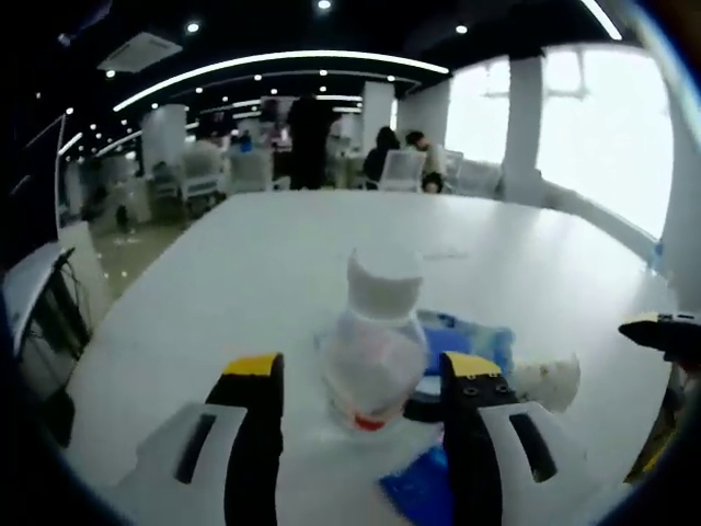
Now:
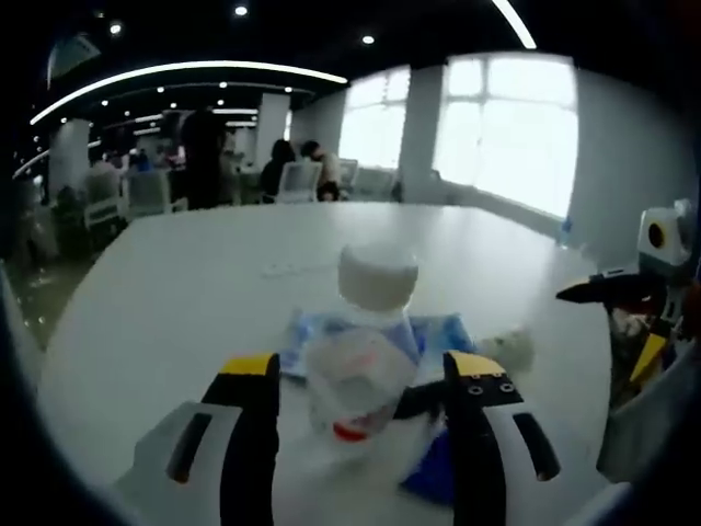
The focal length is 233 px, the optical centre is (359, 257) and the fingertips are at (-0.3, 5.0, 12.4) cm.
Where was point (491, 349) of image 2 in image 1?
[533, 377]
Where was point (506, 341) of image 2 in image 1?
[551, 372]
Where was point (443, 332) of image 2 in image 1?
[488, 346]
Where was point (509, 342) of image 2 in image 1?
[554, 374]
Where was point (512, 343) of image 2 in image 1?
[556, 375]
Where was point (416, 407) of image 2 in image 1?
[435, 416]
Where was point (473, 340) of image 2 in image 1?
[516, 361]
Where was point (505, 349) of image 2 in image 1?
[547, 380]
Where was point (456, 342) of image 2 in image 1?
[499, 359]
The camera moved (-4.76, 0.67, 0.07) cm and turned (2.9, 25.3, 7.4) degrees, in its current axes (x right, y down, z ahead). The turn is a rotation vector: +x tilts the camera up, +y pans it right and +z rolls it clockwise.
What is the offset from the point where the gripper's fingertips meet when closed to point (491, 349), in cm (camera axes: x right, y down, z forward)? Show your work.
Same point in image 1: (533, 377)
Lens distortion: too large to triangulate
Depth ≈ 20.8 cm
Right of the camera ≈ 14.3 cm
Down from the camera ≈ 9.9 cm
Offset = (right, down, depth) - fingertips = (14.3, 9.9, 20.8) - (-0.3, 5.0, 12.4) = (14.6, 4.9, 8.4) cm
Would closing now pinch that exact spot? no
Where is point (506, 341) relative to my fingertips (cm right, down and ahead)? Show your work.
Same point in image 1: (551, 372)
Lens distortion: too large to triangulate
Depth ≈ 21.0 cm
Right of the camera ≈ 16.5 cm
Down from the camera ≈ 9.4 cm
Offset = (right, down, depth) - fingertips = (16.5, 9.4, 21.0) - (-0.3, 5.0, 12.4) = (16.8, 4.4, 8.6) cm
Would closing now pinch that exact spot? no
